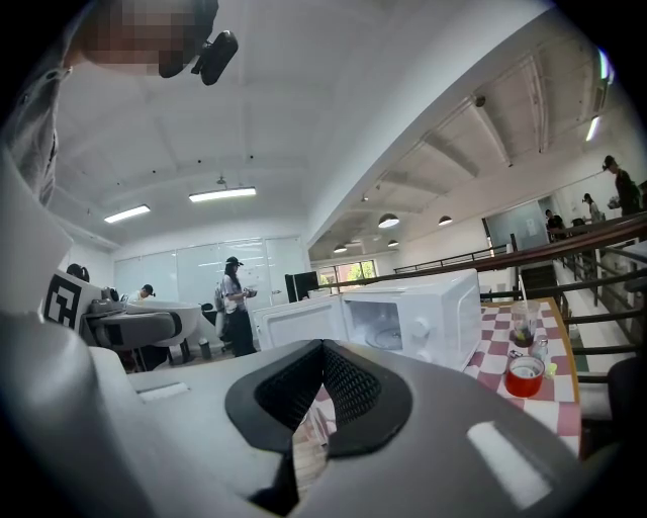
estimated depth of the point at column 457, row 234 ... 418.6 cm.
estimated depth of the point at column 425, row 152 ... 289.2 cm.
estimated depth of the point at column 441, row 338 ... 23.0 cm.
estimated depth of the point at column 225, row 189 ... 223.7 cm.
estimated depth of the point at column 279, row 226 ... 376.8 cm.
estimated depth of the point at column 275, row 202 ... 376.9 cm.
